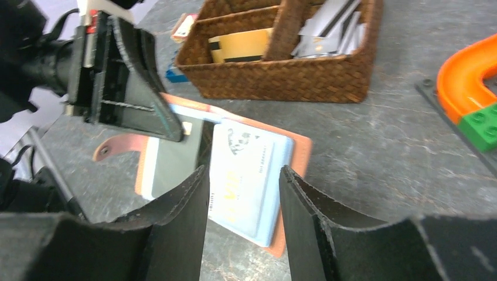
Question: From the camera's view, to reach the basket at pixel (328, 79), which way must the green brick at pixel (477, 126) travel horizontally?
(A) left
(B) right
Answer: (A)

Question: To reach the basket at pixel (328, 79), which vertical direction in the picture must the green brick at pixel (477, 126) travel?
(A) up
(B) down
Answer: (A)

